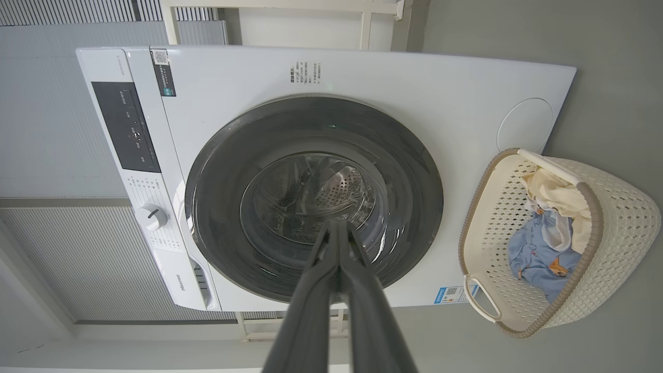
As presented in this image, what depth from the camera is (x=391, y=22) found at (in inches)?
43.42

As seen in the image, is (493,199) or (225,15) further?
(225,15)

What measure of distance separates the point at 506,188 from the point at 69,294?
2397 millimetres

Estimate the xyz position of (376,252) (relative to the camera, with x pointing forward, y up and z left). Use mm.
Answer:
(538, -139, -98)

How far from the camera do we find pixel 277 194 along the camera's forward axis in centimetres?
51.9

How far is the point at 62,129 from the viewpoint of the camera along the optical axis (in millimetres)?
1172

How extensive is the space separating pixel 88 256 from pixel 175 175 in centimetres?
155.8

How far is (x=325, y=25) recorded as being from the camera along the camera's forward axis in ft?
3.629

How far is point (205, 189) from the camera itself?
421 mm

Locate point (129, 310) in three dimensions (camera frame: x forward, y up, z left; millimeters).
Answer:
(1660, -820, 1323)

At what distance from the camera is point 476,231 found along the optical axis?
1.762ft

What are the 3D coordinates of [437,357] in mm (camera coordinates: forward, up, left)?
(898, -607, -383)

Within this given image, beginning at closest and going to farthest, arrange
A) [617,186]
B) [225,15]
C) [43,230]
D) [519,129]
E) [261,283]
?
[617,186] < [519,129] < [261,283] < [225,15] < [43,230]

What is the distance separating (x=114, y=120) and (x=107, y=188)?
1.251 meters

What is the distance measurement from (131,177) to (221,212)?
0.547 feet

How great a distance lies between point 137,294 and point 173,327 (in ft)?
1.096

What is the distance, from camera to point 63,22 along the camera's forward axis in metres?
0.981

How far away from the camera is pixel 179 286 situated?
1.939 ft

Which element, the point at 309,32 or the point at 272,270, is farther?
the point at 309,32

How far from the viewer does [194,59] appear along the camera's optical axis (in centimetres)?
36.2

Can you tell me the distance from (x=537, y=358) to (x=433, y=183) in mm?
432

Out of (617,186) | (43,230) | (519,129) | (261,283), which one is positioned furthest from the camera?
(43,230)

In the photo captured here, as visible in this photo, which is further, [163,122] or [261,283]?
[261,283]
